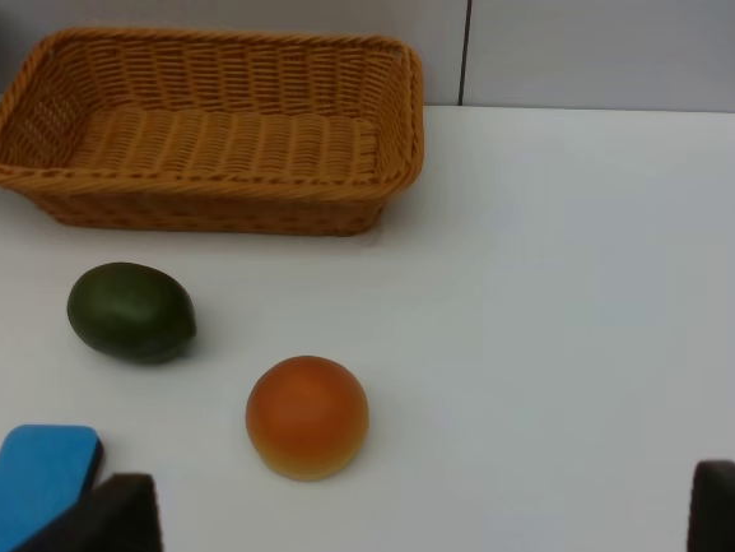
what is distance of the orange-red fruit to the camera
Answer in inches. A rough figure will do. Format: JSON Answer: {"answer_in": 15}
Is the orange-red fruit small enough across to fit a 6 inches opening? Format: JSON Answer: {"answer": true}
